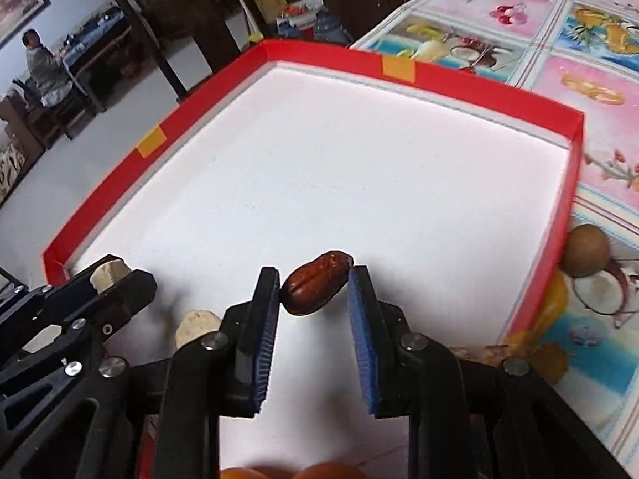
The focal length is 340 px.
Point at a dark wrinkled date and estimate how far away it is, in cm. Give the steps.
Position in the image: (316, 281)
Endpoints: (304, 264), (331, 299)
Span in the image = √((331 - 304)² + (299 - 264)²) = 44 px
True span ≈ 1.6 cm
Depth = focal length × true span / span in the image = 340 × 1.6 / 44 = 12.4 cm
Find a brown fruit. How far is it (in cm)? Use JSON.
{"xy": [586, 248], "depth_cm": 10.8}
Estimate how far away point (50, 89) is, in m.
2.64
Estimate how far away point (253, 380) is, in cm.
6.9
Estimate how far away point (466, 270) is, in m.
0.14
